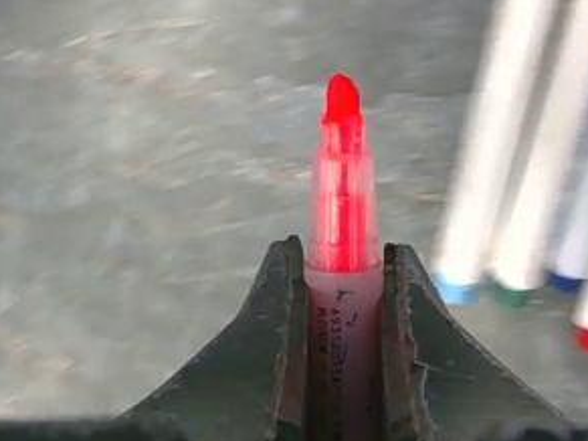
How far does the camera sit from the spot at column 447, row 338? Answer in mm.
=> 101 millimetres
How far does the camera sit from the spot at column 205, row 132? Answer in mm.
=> 226 millimetres
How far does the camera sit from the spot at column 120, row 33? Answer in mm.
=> 222 millimetres
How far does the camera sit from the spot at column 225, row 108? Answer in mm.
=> 222 millimetres
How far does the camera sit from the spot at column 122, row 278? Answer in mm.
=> 247 millimetres
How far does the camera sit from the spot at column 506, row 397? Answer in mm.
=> 84 millimetres
